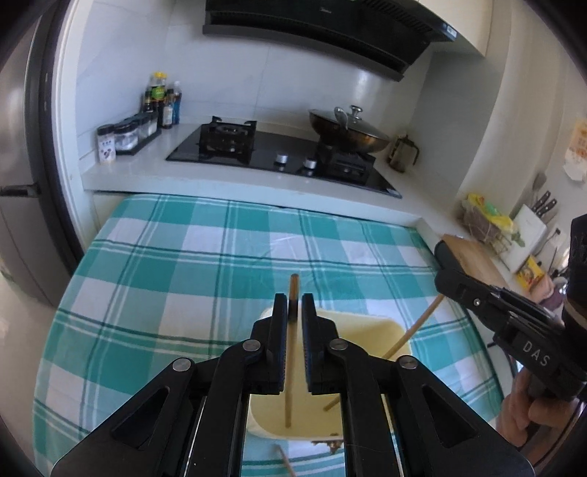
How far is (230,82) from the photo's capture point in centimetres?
78.1

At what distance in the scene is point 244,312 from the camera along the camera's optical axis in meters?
0.331

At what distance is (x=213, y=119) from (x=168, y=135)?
0.183m

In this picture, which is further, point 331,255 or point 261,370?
point 331,255

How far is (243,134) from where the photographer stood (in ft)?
2.207

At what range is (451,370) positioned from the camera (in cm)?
30.5

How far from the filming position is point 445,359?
0.325 metres

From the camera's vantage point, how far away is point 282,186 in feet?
1.797

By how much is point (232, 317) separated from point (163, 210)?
0.306 meters

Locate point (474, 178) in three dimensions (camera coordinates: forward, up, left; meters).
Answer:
(0.659, 0.258, -0.734)

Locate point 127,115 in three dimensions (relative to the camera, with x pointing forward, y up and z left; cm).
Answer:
(55.8, 46.1, 59.2)

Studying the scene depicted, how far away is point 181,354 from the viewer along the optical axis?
0.251 m

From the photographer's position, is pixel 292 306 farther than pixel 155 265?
No

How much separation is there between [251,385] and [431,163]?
3.558 feet

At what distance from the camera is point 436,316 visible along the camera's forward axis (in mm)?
406

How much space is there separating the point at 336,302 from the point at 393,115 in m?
1.042

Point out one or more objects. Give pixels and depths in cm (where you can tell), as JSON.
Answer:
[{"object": "cutting board", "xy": [473, 257], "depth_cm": 49.9}, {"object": "lidded wok", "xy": [348, 132], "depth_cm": 62.3}, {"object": "pale yellow container", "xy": [370, 334], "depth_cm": 22.7}, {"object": "black gas hob", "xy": [279, 154]}, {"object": "wooden chopstick", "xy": [290, 367]}]

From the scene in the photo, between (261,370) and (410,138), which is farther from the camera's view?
(410,138)
